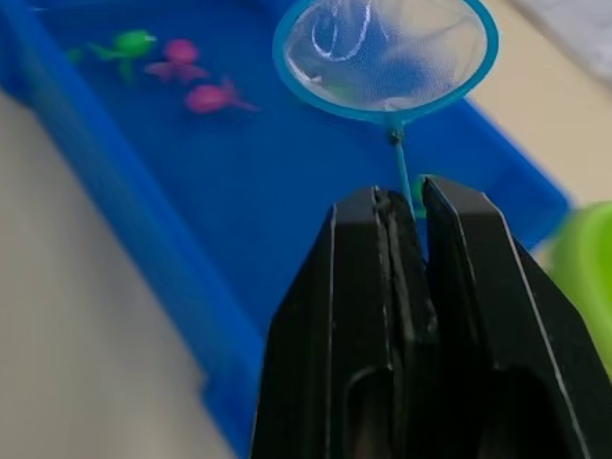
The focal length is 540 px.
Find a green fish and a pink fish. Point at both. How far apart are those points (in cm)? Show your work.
Green fish: pixel (134, 44), depth ≈ 31.8 cm
Pink fish: pixel (180, 53), depth ≈ 33.2 cm
Gap in the image plane ≈ 2.2 cm
Depth gap = 33.2 - 31.8 = 1.4 cm
Total distance = √(gap in the image plane² + depth gap²) = √(2.2² + 1.4²) = 2.6 cm
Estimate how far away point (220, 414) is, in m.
0.23
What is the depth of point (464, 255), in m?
0.07
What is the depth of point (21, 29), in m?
0.24
